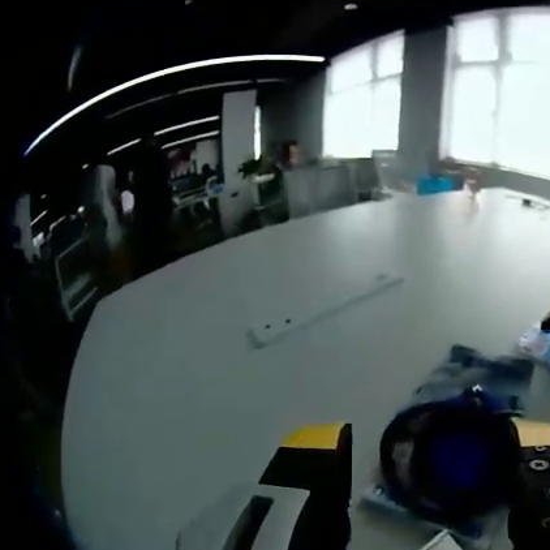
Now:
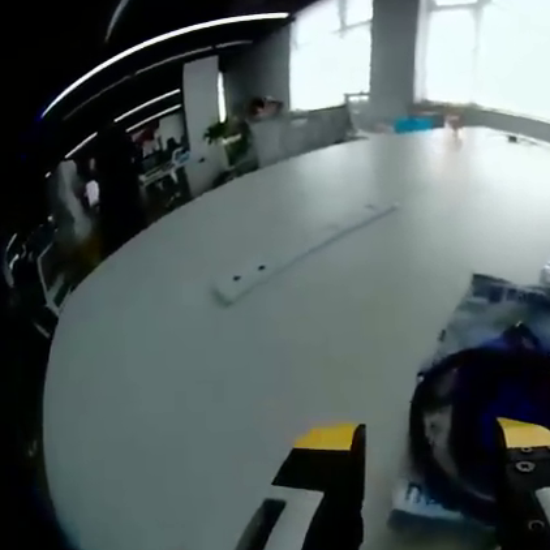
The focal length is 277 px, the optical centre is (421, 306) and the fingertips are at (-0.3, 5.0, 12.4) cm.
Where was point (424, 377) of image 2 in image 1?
[397, 416]
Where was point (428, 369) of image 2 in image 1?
[403, 413]
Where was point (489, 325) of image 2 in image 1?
[457, 385]
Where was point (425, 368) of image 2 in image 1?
[402, 410]
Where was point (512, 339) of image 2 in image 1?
[468, 398]
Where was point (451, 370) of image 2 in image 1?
[423, 414]
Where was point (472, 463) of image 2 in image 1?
[423, 482]
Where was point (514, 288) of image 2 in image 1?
[482, 358]
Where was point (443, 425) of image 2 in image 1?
[408, 453]
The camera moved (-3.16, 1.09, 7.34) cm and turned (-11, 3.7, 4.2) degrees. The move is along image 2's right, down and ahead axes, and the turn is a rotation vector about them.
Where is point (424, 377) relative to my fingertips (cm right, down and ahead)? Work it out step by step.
In image 1: (397, 416)
Lens distortion: small
Without the rotation = (397, 416) rotated by (11, -3.7, -4.2) degrees = (387, 361)
Disparity in x = 387 - 424 = -37 px
Pixels from centre = 387 - 421 = -34 px
Depth = (focal length * move right - pixels from centre * move ahead) / disparity = (277 * (-3.16) - (-34) * 7.34) / (-37) = (-875.32 - (-249.56)) / (-37) = -625.76 / (-37) = 16.9 cm
Right of the camera = (x - centre x) * depth / focal length = (424 - 421) * 16.9 / 277 = 0.2 cm
Down from the camera = (y - centre y) * depth / focal length = (377 - 306) * 16.9 / 277 = 4.3 cm
From the fingertips = (right, down, depth) - fingertips = (0.2, 4.3, 16.9) - (-0.3, 5.0, 12.4) = (0.5, -0.7, 4.5) cm
Between the fingers? no
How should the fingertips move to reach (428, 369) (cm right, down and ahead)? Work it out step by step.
In image 1: (403, 413)
Lens distortion: small
Without the rotation = (403, 413) rotated by (11, -3.7, -4.2) degrees = (392, 357)
Disparity in x = 392 - 428 = -36 px
Pixels from centre = 392 - 421 = -29 px
Depth = (focal length * move right - pixels from centre * move ahead) / disparity = (277 * (-3.16) - (-29) * 7.34) / (-36) = (-875.32 - (-212.86)) / (-36) = -662.46 / (-36) = 18.4 cm
Right of the camera = (x - centre x) * depth / focal length = (428 - 421) * 18.4 / 277 = 0.5 cm
Down from the camera = (y - centre y) * depth / focal length = (369 - 306) * 18.4 / 277 = 4.2 cm
From the fingertips = (right, down, depth) - fingertips = (0.5, 4.2, 18.4) - (-0.3, 5.0, 12.4) = (0.8, -0.8, 6.0) cm
Between the fingers? no
